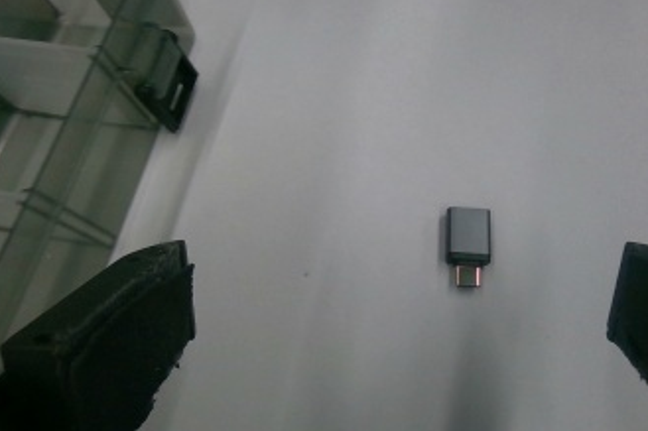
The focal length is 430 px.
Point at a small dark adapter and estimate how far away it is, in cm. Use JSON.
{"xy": [467, 221], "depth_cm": 14.3}
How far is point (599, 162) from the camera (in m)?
0.157
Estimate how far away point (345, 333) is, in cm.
14.0
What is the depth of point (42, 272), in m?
0.118
